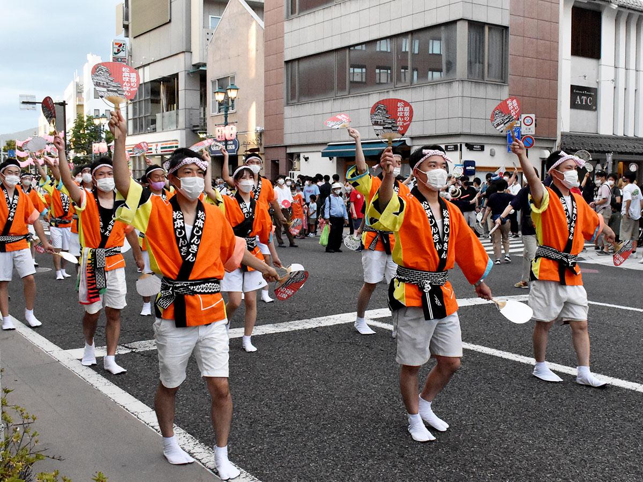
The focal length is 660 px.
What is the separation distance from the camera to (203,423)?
4684 millimetres

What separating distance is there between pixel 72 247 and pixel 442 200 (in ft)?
29.7

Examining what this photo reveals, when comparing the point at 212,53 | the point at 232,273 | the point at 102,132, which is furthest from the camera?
the point at 102,132

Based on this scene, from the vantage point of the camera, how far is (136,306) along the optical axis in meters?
9.32

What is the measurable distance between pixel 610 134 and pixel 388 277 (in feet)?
82.2

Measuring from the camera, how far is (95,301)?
607cm

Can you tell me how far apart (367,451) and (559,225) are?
2.66 meters

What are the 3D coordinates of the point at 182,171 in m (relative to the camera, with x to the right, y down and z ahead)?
(-0.85, -0.43, 4.06)

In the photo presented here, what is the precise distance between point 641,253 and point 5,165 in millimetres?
14043

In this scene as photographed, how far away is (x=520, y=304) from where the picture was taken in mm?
4602

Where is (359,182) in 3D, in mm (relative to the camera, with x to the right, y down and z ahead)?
(315, -489, 5543)

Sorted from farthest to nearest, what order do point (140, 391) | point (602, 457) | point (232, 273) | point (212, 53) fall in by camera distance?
point (212, 53)
point (232, 273)
point (140, 391)
point (602, 457)

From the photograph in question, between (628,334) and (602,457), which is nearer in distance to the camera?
(602,457)

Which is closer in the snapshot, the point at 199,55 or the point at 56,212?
the point at 56,212

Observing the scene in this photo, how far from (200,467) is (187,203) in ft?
5.18

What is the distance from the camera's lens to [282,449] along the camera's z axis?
4.25 m

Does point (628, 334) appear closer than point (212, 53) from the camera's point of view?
Yes

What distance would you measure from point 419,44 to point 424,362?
23345mm

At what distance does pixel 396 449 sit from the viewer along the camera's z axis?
4.24m

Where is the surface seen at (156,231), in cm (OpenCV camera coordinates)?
(-97, -6, 390)

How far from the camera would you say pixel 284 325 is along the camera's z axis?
314 inches

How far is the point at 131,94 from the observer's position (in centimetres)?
691

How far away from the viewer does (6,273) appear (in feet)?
25.7
